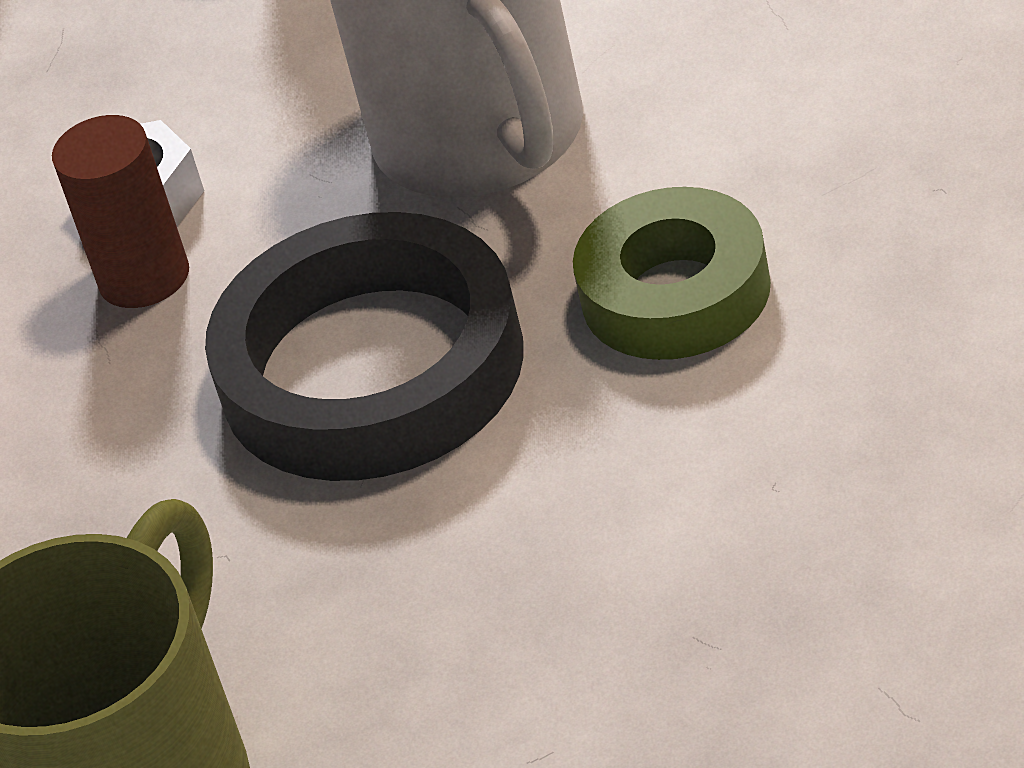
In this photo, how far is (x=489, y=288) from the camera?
1127mm

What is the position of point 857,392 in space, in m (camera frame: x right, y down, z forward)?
(0.111, 0.003, 1.096)

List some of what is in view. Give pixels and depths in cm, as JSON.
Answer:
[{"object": "mug", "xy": [107, 645], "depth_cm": 103.6}]

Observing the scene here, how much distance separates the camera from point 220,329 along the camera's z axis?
1136 millimetres

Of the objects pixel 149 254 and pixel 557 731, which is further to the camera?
pixel 149 254

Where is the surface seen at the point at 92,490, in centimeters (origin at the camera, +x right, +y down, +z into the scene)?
(-13.8, 3.5, 112.8)

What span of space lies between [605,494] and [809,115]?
187 millimetres

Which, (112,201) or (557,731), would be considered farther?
(112,201)

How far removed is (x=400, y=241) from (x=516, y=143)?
5.5 cm

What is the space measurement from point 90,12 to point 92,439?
9.33 inches

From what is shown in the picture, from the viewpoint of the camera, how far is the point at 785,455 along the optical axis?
108.2cm

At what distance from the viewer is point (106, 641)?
1.034 metres

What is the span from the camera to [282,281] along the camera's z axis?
1153 millimetres

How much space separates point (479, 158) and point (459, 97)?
28 mm

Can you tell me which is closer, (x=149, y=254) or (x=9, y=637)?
(x=9, y=637)

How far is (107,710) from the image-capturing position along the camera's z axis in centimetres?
95.4

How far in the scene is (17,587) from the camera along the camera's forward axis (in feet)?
3.312

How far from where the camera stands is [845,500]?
3.489 feet
